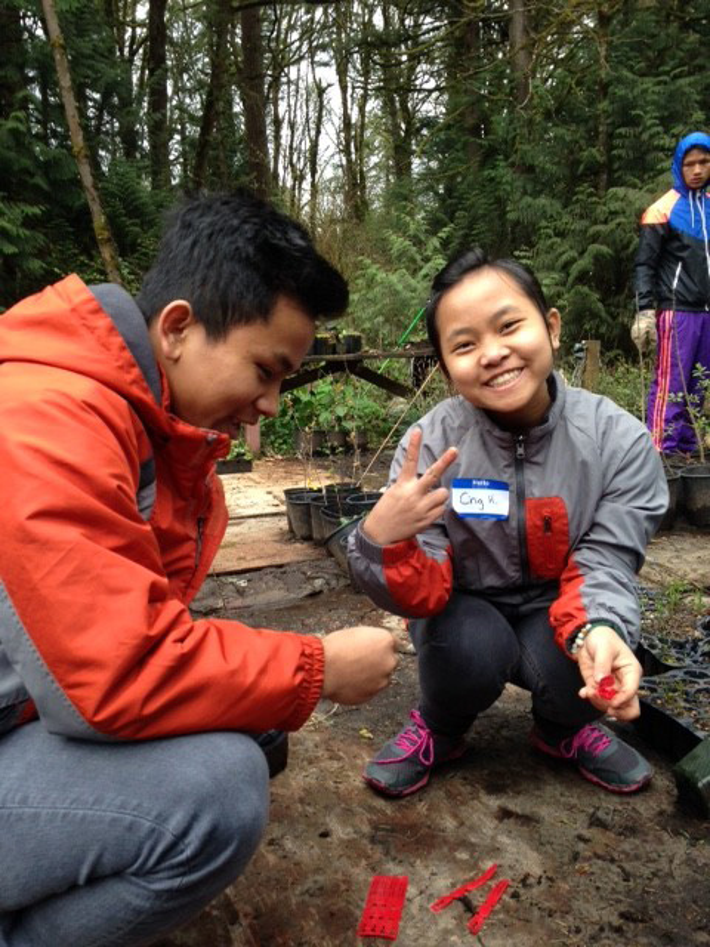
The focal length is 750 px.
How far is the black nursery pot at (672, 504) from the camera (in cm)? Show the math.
Edges: (674, 470), (669, 530)
Real size ≈ 31.4 cm
Size in the image = √((674 − 669)² + (530 − 470)²) = 60 px
Depth = focal length × real size / size in the image = 750 × 31.4 / 60 = 392.5 cm
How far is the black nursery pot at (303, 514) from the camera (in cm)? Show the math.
Edges: (302, 487), (302, 541)
Real size ≈ 28.5 cm
Size in the image = 541 − 487 = 54 px
Depth = focal length × real size / size in the image = 750 × 28.5 / 54 = 395.8 cm
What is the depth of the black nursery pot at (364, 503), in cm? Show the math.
Edges: (342, 512), (382, 493)
Real size ≈ 21.9 cm
Size in the image = √((382 − 342)² + (512 − 493)²) = 44 px
Depth = focal length × real size / size in the image = 750 × 21.9 / 44 = 373.3 cm
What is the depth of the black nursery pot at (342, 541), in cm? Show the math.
Edges: (356, 515), (344, 573)
Real size ≈ 26.5 cm
Size in the image = √((356 − 344)² + (573 − 515)²) = 59 px
Depth = focal length × real size / size in the image = 750 × 26.5 / 59 = 336.9 cm
